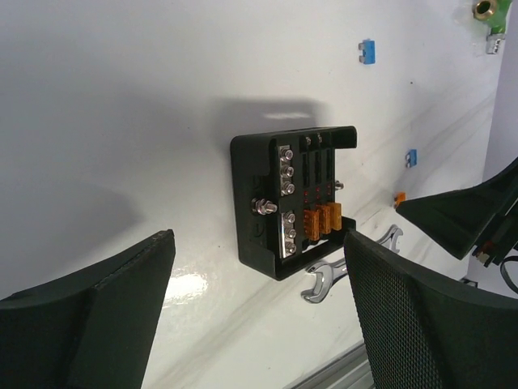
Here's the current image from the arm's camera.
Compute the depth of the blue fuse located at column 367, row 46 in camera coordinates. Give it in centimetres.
Approximately 26.8 centimeters.
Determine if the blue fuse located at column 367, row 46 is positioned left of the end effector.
No.
